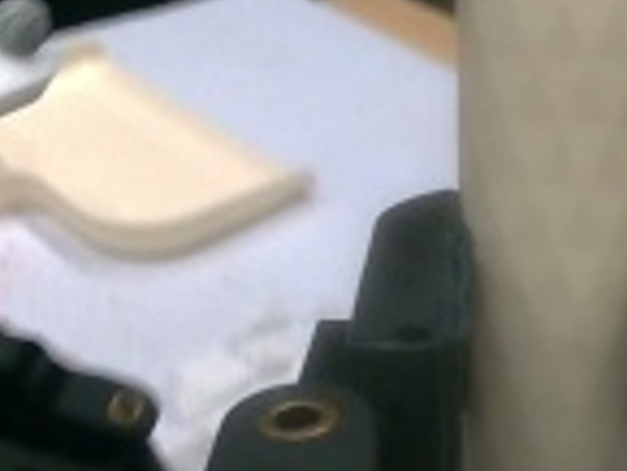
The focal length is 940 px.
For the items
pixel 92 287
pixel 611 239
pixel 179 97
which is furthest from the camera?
pixel 179 97

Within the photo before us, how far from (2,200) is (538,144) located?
372 millimetres

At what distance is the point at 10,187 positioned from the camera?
1.397 ft

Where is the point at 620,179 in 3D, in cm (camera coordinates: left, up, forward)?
(-2.9, 0.5, 8.6)

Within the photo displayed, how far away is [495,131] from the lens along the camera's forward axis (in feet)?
0.29

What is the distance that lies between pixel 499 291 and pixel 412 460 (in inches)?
0.84

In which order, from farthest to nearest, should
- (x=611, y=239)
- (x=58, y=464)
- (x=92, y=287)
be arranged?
1. (x=92, y=287)
2. (x=58, y=464)
3. (x=611, y=239)

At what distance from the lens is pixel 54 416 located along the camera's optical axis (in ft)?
0.45

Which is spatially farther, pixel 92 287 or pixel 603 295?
pixel 92 287

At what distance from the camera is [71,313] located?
0.38 metres

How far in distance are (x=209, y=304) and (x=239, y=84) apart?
0.637 feet

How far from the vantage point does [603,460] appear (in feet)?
0.30

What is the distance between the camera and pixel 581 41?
0.08 m

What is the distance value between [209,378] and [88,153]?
0.17 metres

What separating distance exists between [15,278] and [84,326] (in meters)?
0.04

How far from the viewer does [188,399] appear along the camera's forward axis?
0.34m

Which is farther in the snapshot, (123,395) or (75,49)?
(75,49)

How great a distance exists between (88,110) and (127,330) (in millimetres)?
172

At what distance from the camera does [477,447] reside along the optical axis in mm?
95

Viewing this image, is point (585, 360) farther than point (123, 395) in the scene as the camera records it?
No

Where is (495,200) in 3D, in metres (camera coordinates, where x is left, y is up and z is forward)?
(-0.018, 0.003, 0.090)

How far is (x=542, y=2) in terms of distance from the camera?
84 millimetres

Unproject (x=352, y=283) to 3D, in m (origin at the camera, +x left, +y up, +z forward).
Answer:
(-0.018, -0.020, 0.400)
